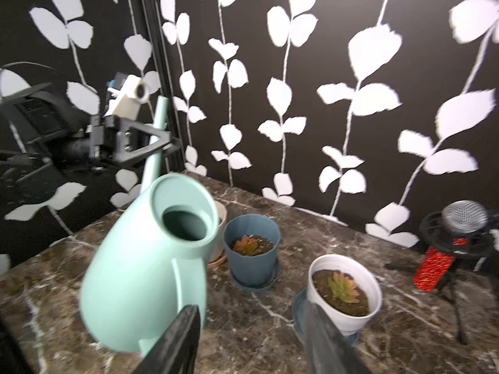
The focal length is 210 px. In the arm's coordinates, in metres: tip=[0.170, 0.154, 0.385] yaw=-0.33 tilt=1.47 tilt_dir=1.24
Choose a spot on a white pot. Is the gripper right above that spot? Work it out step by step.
White pot: at (350, 323)
Where the gripper would land: below the picture
Offset right in the picture ≈ 0.167 m
Offset up in the picture ≈ 0.141 m
Picture right, in the arm's axes = (cos(yaw), sin(yaw)) = (cos(-0.33), sin(-0.33)) = (0.946, -0.324)
Picture up, in the arm's axes = (-sin(yaw), cos(yaw)) = (0.324, 0.946)
Move = offset right · picture right + offset up · picture up = 0.167 · (0.946, -0.324) + 0.141 · (0.324, 0.946) = (0.204, 0.079) m
New position = tip + move = (0.170, 0.154) + (0.204, 0.079) = (0.374, 0.233) m
Length of the move = √(0.204² + 0.079²) = 0.219 m
Lined up (within 0.02 m)? 0.219 ≥ 0.02, so no
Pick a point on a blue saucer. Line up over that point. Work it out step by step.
Blue saucer: at (298, 310)
Where the gripper would land: below the picture
Offset right in the picture ≈ 0.104 m
Offset up in the picture ≈ 0.217 m
Picture right, in the arm's axes = (cos(yaw), sin(yaw)) = (cos(-0.33), sin(-0.33)) = (0.946, -0.324)
Picture up, in the arm's axes = (-sin(yaw), cos(yaw)) = (0.324, 0.946)
Move = offset right · picture right + offset up · picture up = 0.104 · (0.946, -0.324) + 0.217 · (0.324, 0.946) = (0.169, 0.172) m
New position = tip + move = (0.170, 0.154) + (0.169, 0.172) = (0.339, 0.326) m
Length of the move = √(0.169² + 0.172²) = 0.241 m
Lined up before moving (within 0.02 m)? 0.241 ≥ 0.02, so no
